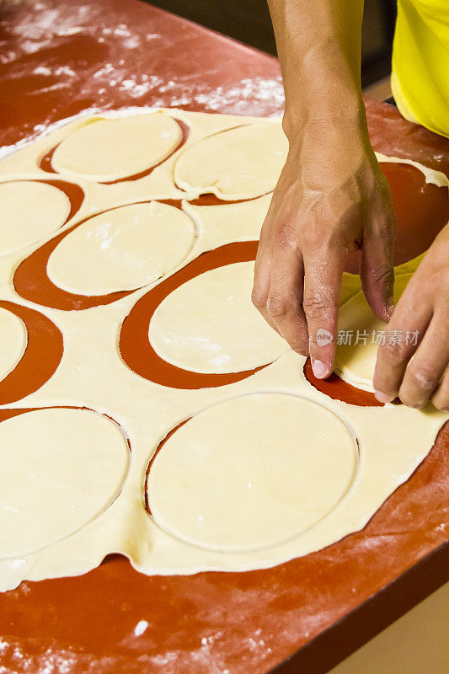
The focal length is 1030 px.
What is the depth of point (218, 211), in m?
0.830
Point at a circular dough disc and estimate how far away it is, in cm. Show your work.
Position in the image: (252, 473)
Edges: (149, 503), (353, 441)
Size in pixels = √((353 - 149)² + (503 - 441)²) = 213 px
Real size ≈ 12.5 cm
Distance from the camera = focal length × real size / size in pixels = 1030 × 12.5 / 213 = 60.4 cm
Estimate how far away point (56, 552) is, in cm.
58.4
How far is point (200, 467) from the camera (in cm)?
61.1
